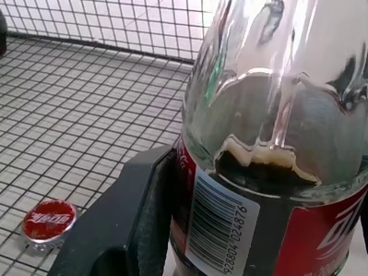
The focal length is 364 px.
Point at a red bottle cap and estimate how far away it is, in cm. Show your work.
Pixel: (48, 219)
Edges: (32, 247), (62, 200)
Span in the image = sqrt((62 - 32)^2 + (247 - 200)^2) = 56 px
Physical span: about 2.6 cm
Depth = focal length * physical span / span in the image = 364 * 2.6 / 56 = 16.9 cm
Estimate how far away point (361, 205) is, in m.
0.079
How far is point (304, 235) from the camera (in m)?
0.071
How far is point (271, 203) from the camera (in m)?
0.068
